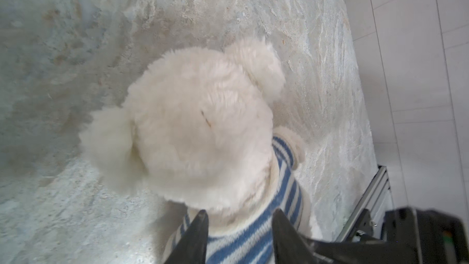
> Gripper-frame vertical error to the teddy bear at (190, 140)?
Up: 2.6cm.
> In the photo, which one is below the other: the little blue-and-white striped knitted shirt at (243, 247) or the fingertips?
The little blue-and-white striped knitted shirt at (243, 247).
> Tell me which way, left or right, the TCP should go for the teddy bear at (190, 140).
Left.
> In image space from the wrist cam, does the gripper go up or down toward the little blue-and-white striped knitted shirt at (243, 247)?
Down.
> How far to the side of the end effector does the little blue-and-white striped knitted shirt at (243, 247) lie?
Right: 0.4cm.
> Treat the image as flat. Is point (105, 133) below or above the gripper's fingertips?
Above.
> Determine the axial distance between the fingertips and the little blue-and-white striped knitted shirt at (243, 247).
1.5cm.
